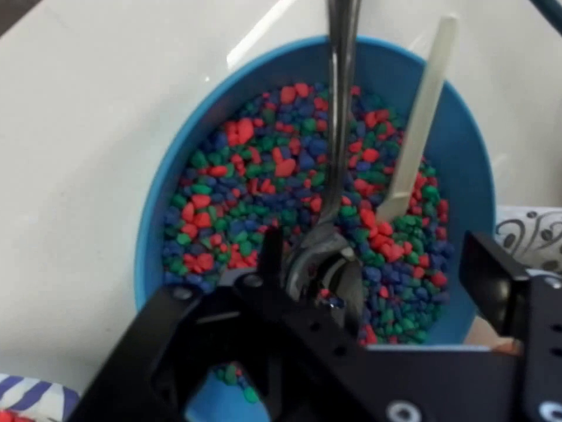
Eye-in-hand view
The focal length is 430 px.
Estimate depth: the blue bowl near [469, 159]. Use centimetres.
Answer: 21.0
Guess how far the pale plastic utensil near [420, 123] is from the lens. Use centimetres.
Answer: 18.8
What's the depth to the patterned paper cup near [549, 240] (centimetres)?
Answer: 19.5
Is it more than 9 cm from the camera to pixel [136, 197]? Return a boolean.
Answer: true
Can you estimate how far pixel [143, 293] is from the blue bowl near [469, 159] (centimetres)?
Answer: 16.3
